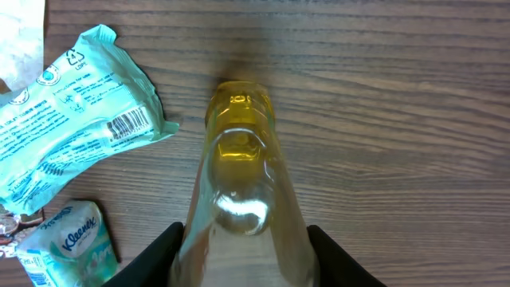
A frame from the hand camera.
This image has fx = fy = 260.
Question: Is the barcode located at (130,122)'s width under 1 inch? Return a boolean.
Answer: true

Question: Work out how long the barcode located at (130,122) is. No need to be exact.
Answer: 1 inch

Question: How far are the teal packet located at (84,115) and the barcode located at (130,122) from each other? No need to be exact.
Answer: 1 inch

